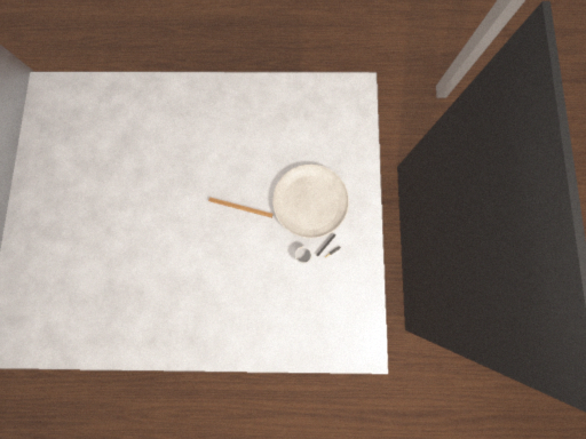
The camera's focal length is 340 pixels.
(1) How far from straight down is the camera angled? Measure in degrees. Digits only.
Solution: 10
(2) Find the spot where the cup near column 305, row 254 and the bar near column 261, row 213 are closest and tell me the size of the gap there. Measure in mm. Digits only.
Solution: 125
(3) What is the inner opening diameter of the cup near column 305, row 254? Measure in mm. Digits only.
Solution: 41
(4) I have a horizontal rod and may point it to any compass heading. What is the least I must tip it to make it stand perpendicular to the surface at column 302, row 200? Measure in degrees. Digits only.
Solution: 90
